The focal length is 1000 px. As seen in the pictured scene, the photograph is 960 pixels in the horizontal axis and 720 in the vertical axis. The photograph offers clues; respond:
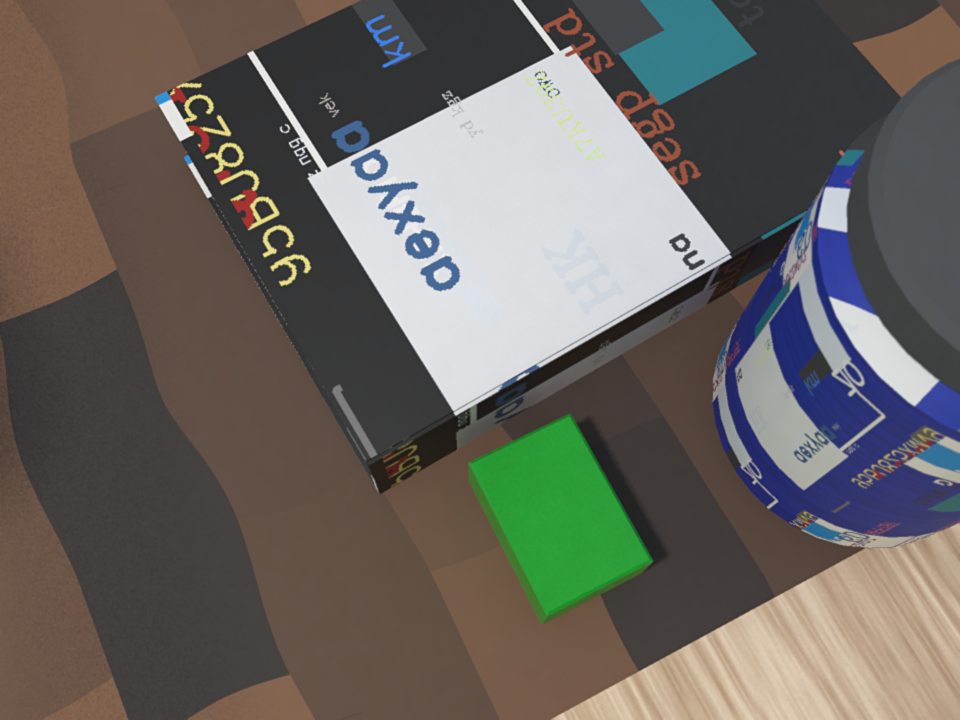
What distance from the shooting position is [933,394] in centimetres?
18.1

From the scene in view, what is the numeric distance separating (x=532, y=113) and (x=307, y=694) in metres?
0.168

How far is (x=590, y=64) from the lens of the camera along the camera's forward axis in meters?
0.289

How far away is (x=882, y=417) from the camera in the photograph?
0.637ft

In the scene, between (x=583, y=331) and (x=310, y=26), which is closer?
(x=583, y=331)

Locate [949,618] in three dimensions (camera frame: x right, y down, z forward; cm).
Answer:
(12.4, 6.8, 26.5)

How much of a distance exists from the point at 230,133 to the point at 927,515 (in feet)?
0.670

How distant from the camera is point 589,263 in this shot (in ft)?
0.872

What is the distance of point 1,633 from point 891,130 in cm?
24.3

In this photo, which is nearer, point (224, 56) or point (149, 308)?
point (149, 308)

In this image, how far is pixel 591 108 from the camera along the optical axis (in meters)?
0.283

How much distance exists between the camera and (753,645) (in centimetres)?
26.2

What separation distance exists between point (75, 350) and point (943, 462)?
22.9cm

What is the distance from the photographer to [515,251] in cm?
26.7

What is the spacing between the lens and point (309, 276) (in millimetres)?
264

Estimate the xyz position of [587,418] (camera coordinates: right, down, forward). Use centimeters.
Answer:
(3.1, 1.7, 28.4)

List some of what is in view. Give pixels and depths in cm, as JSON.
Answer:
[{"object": "block", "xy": [557, 518], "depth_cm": 25.3}]
